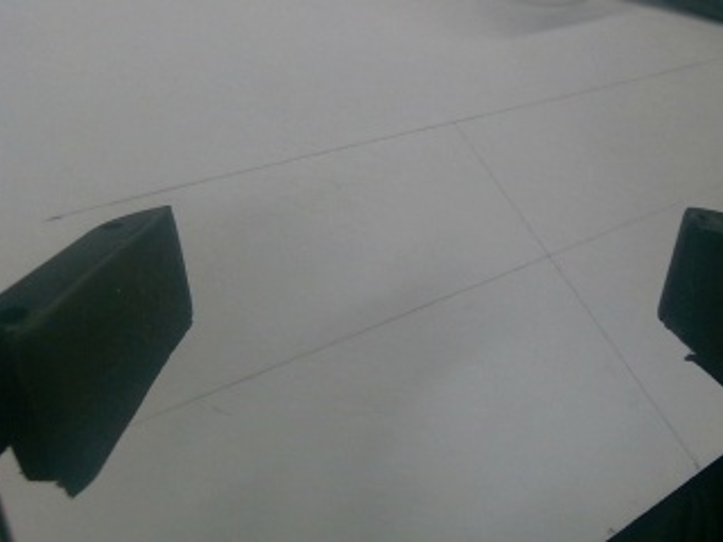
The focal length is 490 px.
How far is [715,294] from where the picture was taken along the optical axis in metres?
0.074

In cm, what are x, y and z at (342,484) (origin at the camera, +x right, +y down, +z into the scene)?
(-0.6, 7.3, 16.9)

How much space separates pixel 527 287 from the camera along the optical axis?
221mm

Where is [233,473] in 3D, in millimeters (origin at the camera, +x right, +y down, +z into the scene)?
(-42, 68, 167)

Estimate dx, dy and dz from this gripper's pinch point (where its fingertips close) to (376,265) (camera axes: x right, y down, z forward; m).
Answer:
(-0.005, 0.002, 0.108)

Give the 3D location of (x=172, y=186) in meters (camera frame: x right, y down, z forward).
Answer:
(-0.083, -0.037, 0.221)

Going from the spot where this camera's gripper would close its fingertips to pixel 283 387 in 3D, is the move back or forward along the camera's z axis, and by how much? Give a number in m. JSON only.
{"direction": "forward", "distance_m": 0.076}

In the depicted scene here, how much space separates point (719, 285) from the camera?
7.3cm

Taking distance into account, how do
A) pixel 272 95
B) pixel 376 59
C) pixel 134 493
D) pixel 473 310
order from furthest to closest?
pixel 376 59 → pixel 272 95 → pixel 473 310 → pixel 134 493

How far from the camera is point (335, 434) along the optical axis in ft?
0.581

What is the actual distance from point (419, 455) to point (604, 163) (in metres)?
0.197

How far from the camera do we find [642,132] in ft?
0.949

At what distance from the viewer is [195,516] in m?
0.159

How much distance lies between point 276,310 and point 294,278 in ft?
0.053

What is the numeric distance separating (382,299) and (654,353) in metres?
0.126

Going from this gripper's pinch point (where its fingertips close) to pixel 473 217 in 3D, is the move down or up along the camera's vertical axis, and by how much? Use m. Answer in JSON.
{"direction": "up", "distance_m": 0.021}

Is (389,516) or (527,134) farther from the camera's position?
(527,134)

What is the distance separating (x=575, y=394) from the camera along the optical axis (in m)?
0.198

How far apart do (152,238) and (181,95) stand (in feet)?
0.643

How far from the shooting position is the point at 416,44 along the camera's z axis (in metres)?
0.299

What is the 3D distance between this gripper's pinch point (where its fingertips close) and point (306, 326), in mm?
99

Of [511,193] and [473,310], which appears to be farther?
[511,193]

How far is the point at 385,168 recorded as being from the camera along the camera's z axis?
24.4 centimetres

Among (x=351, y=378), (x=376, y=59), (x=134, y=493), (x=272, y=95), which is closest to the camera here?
(x=134, y=493)

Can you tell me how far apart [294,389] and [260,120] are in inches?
5.43

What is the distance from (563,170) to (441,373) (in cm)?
14.2

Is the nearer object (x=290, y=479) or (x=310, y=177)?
(x=290, y=479)
